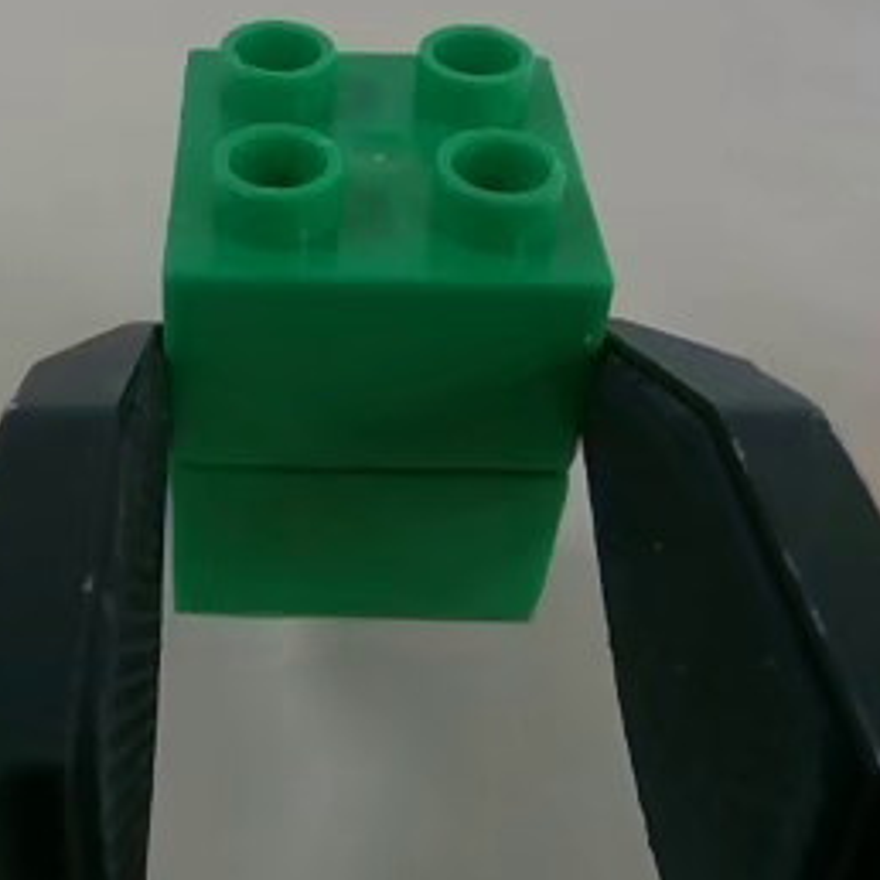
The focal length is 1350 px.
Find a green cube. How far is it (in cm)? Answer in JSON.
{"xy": [387, 267], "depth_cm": 9.2}
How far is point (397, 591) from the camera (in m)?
0.110
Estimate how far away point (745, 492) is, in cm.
7.0
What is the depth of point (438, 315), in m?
0.093
